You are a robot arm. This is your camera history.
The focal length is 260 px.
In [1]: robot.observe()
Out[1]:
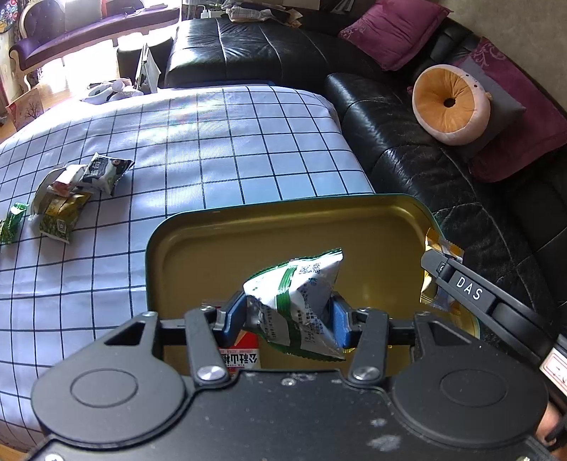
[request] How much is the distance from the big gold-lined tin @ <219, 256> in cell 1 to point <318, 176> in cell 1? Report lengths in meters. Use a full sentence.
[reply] Taking depth into account, the big gold-lined tin @ <219, 256> in cell 1 and point <318, 176> in cell 1 are 0.147 m apart.
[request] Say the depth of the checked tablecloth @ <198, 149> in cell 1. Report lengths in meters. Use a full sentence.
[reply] Relative to the camera, the checked tablecloth @ <198, 149> in cell 1 sits at a depth of 0.285 m.
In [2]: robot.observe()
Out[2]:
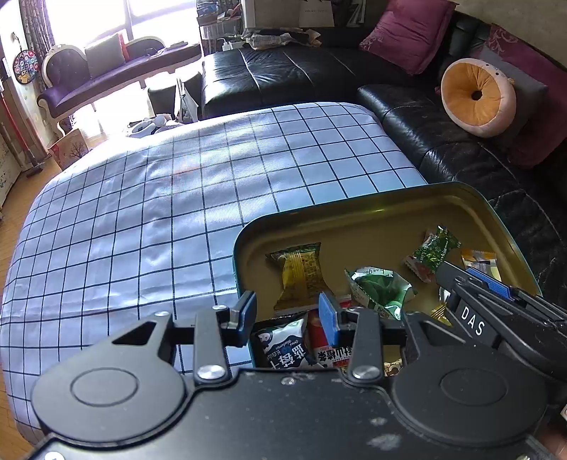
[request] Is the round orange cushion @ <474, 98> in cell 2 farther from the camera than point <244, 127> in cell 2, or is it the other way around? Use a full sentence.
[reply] Seen from the camera, of the round orange cushion @ <474, 98> in cell 2 and point <244, 127> in cell 2 the further one is the round orange cushion @ <474, 98> in cell 2.
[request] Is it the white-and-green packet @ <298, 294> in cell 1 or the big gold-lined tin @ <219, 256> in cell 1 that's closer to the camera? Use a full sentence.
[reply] Between the white-and-green packet @ <298, 294> in cell 1 and the big gold-lined tin @ <219, 256> in cell 1, the one more in the foreground is the white-and-green packet.
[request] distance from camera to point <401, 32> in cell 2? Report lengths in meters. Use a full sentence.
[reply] The distance from the camera to point <401, 32> in cell 2 is 1.164 m.
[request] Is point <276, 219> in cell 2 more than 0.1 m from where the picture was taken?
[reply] yes
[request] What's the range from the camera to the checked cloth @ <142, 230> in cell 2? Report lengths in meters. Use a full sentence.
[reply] The checked cloth @ <142, 230> in cell 2 is at a depth of 0.270 m.
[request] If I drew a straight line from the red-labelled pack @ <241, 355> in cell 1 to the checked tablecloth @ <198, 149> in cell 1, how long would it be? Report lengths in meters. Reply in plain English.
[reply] Straight-line distance, the red-labelled pack @ <241, 355> in cell 1 to the checked tablecloth @ <198, 149> in cell 1: 0.225 m.
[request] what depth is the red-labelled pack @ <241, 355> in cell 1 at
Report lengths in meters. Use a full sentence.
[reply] The camera sees the red-labelled pack @ <241, 355> in cell 1 at a depth of 0.185 m.
